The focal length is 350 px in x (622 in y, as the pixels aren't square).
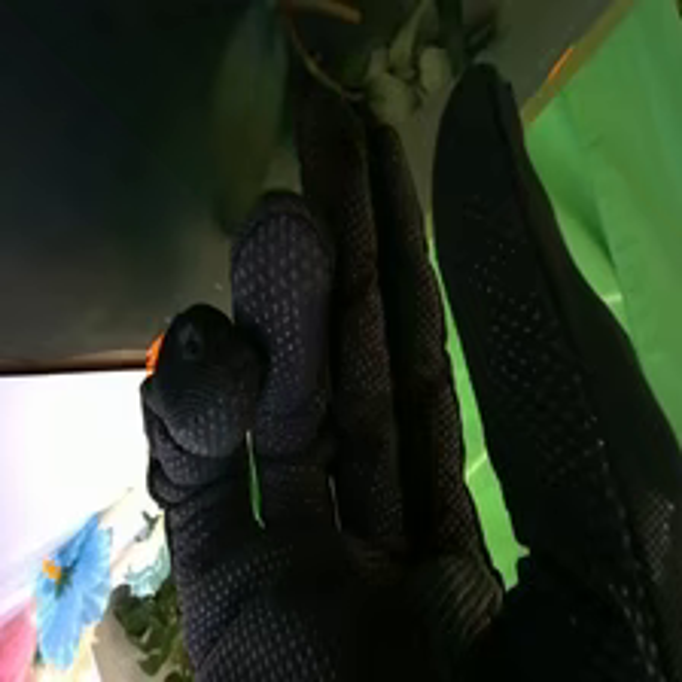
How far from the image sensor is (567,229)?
1.180 m

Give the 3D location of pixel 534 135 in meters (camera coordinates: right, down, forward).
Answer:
(0.659, -0.397, 1.185)

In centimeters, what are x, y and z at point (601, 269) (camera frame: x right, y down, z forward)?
(88.1, -13.3, 116.9)

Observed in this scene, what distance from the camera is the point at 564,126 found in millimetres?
1173

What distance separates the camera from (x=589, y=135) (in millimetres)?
1164

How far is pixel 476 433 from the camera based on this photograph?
3.984 ft

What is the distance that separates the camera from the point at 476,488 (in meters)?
1.220

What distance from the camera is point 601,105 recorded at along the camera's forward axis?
115.3 cm

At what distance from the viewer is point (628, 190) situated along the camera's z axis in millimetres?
1151

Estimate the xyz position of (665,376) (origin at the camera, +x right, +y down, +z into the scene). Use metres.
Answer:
(1.078, 0.071, 1.146)

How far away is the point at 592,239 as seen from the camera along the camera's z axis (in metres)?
1.172

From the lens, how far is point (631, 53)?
1.130 meters
